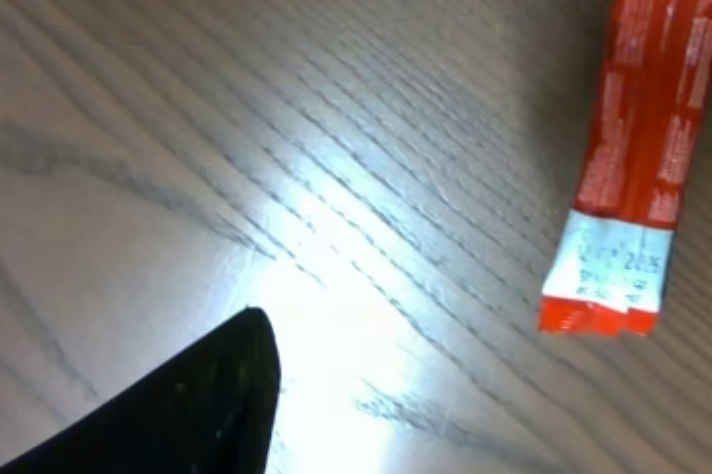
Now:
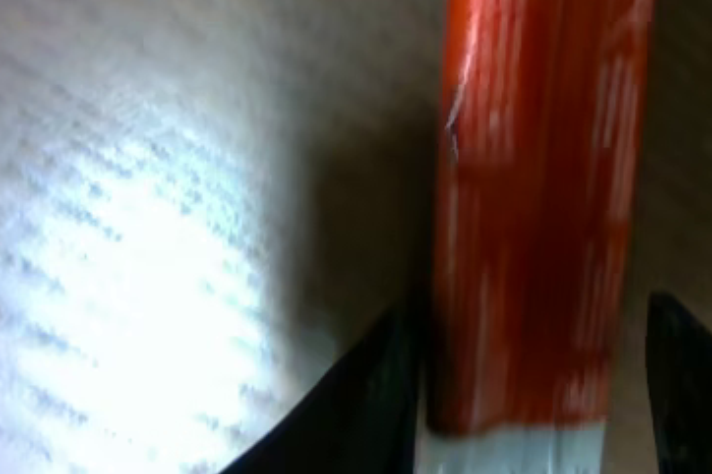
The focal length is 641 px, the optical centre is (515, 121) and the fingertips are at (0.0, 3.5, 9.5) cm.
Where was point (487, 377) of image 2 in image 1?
[611, 183]
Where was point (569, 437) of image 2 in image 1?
[650, 233]
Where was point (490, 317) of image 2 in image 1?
[619, 149]
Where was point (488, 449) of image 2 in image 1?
[607, 228]
